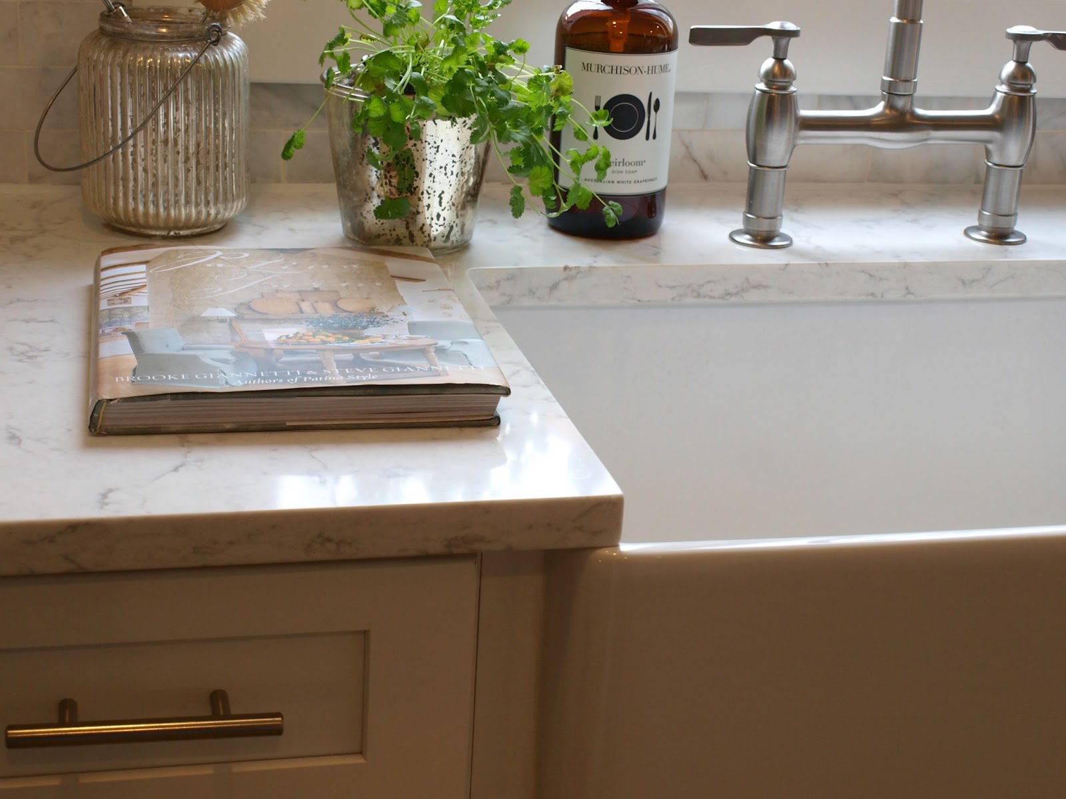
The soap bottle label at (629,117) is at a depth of 1.48 m.
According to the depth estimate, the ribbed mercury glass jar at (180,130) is 1.40 m from the camera.
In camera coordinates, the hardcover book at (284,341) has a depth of 1.19 m.
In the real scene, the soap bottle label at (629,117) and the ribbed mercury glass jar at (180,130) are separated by 0.35 m, point to point.
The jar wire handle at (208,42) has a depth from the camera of 1.39 m.
